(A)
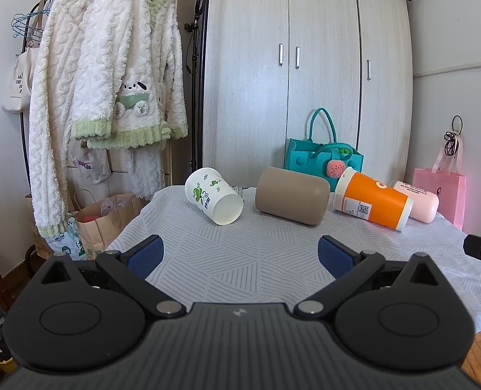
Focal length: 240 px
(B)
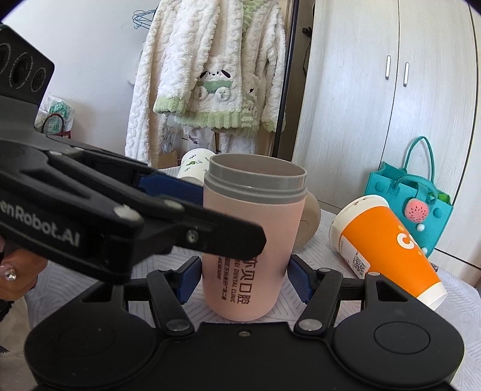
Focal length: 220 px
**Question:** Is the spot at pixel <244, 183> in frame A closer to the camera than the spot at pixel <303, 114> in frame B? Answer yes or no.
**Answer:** No.

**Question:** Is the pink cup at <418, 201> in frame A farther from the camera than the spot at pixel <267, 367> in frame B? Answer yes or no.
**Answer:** Yes.

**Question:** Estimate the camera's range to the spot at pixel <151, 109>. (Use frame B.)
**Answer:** 80.2 centimetres.

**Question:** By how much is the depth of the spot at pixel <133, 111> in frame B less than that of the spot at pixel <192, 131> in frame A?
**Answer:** 33.6 centimetres.

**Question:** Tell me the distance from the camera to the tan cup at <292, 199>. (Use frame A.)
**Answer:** 35.1 centimetres.

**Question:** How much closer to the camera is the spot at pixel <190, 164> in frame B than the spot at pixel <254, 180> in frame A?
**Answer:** 74.5 centimetres.

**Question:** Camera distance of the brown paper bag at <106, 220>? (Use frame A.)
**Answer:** 86.2 centimetres.

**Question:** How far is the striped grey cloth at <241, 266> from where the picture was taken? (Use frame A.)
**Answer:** 26.5 centimetres.

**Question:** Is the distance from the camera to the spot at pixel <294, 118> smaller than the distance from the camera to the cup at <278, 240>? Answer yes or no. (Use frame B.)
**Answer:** No.

